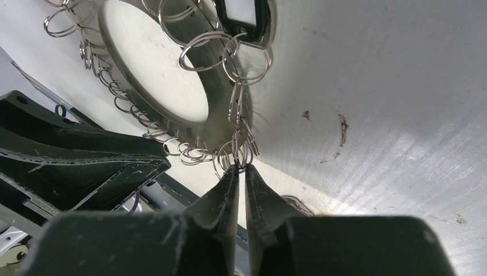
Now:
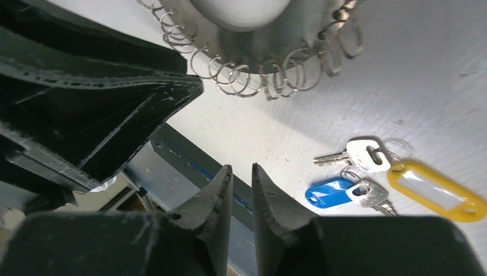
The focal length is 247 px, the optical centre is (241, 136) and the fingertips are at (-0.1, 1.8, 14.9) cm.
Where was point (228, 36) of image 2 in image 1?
[182, 129]
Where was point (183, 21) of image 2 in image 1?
[156, 119]
